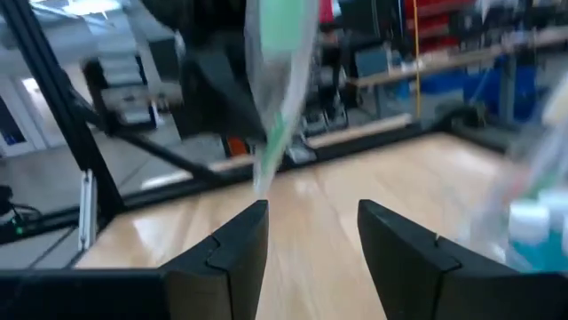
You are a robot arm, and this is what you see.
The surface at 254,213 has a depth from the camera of 3.5 inches.
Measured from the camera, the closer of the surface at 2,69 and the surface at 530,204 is the surface at 530,204.
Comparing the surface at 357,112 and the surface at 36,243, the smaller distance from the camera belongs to the surface at 36,243.
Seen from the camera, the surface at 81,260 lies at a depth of 18.2 inches.
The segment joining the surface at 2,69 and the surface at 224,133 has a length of 212.1 inches.
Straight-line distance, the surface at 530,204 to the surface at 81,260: 23.1 inches.
